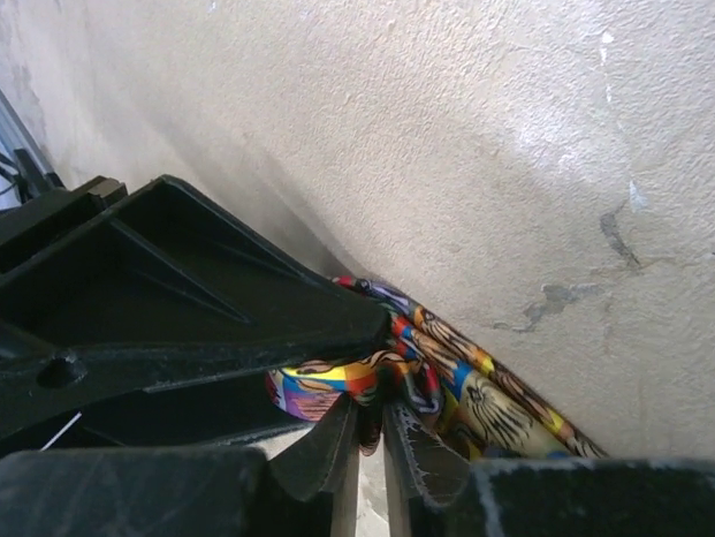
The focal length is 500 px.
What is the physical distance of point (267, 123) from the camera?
0.172 meters

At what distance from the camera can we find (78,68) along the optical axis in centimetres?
31.4

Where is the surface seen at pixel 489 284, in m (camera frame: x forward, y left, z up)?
(0.120, -0.032, -0.004)

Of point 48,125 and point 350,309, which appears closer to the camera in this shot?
point 350,309

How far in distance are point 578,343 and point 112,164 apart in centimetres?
30.7

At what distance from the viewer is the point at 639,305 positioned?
93 mm

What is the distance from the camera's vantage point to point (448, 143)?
11.7 cm

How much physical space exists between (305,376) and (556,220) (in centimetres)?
7.7

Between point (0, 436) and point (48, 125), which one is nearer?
point (0, 436)

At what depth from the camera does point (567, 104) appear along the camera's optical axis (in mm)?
92

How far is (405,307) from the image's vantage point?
14.3 cm

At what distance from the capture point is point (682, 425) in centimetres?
9.4

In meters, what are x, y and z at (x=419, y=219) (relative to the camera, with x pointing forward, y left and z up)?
(0.132, -0.017, 0.013)

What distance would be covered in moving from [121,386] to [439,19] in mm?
109

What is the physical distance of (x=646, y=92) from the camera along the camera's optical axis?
8.1cm

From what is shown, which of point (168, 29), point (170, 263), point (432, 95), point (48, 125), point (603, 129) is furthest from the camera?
point (48, 125)

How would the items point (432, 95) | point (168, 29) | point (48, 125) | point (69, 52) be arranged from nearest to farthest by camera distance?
point (432, 95) < point (168, 29) < point (69, 52) < point (48, 125)

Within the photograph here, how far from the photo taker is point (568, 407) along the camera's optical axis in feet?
0.372

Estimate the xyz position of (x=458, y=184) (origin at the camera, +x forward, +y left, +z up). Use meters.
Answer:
(0.118, -0.024, 0.020)

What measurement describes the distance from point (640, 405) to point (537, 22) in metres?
0.079

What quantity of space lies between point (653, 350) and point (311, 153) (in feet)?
0.360

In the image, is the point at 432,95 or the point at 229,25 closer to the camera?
the point at 432,95

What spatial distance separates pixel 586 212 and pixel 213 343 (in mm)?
92
